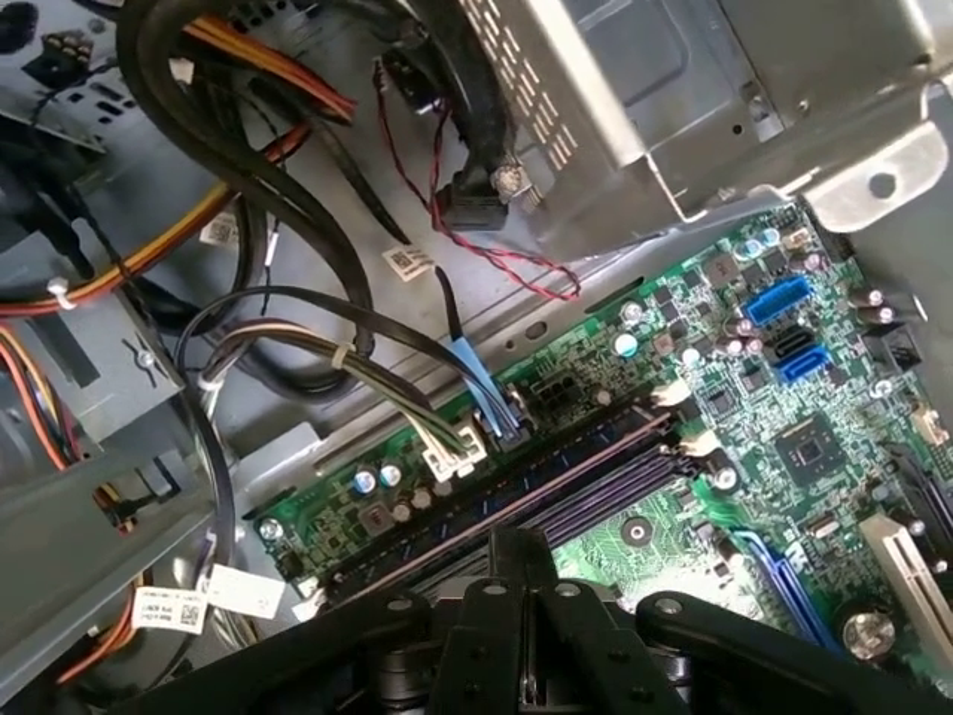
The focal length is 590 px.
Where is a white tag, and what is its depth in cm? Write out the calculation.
Pixel: (173, 609)
Edge pixels: (134, 606), (204, 613)
Size in pixels = √((204 − 134)² + (613 − 606)²) = 70 px
Physical size ≈ 2.3 cm
Depth = focal length × physical size / size in pixels = 590 × 2.3 / 70 = 19.4 cm
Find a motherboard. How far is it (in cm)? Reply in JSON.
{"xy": [730, 440], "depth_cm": 22.0}
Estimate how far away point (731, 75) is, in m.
0.218
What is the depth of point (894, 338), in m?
0.208
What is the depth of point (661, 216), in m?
0.089
